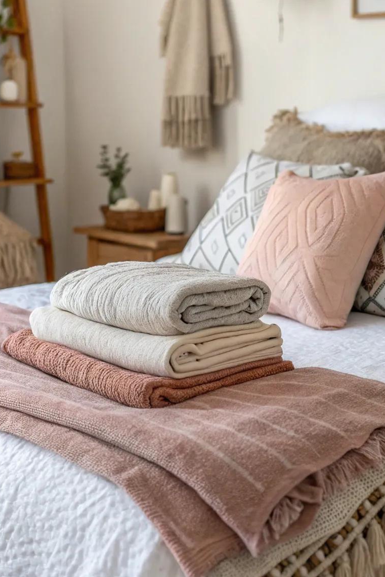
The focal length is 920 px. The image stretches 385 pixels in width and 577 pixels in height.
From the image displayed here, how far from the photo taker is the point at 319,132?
2.62m

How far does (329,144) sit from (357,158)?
12cm

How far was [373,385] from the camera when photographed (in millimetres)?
1459

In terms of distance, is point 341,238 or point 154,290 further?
point 341,238

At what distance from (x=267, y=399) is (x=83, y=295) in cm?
42

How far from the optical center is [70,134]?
13.5 feet

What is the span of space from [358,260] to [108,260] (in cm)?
154

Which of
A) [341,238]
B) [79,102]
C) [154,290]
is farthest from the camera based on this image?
[79,102]

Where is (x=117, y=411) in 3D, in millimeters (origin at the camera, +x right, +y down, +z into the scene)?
(-113, 184, 1376)

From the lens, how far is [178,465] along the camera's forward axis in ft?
3.91

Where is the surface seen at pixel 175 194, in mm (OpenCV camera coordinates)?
(-61, -347, 3393)

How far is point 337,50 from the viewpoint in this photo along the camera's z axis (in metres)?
3.03

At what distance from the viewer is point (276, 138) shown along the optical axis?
2674 millimetres

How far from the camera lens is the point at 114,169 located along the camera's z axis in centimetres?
397

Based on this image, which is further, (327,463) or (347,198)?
(347,198)

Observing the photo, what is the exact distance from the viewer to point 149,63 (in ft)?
12.1

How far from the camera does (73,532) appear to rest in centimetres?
125

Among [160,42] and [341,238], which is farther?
[160,42]

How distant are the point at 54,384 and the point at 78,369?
45mm

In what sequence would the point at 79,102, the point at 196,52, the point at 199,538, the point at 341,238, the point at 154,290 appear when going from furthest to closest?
1. the point at 79,102
2. the point at 196,52
3. the point at 341,238
4. the point at 154,290
5. the point at 199,538

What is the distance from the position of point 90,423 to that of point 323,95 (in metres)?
2.04

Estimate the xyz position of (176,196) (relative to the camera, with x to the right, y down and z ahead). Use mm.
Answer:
(-57, -335, 3346)

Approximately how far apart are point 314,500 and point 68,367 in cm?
55
